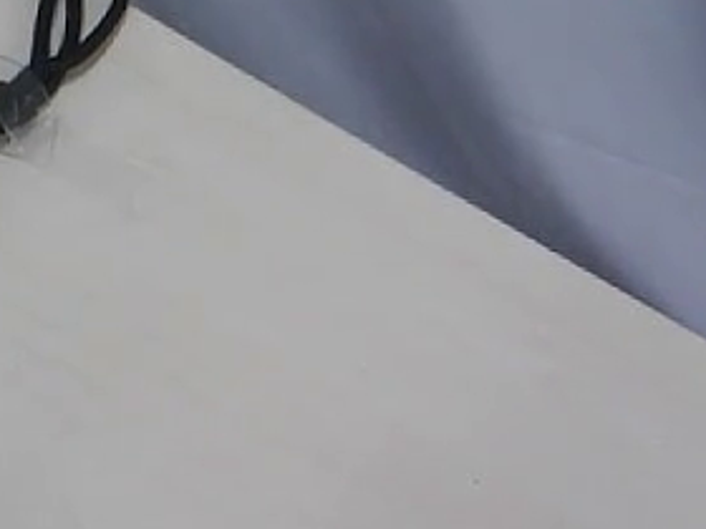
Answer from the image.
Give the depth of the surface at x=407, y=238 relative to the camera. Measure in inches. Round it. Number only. 24
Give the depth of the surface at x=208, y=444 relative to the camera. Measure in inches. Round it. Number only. 20
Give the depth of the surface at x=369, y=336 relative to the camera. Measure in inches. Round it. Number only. 22
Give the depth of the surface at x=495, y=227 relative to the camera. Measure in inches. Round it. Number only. 25
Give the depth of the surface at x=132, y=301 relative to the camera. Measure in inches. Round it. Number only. 21
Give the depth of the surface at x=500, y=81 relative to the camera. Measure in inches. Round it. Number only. 35
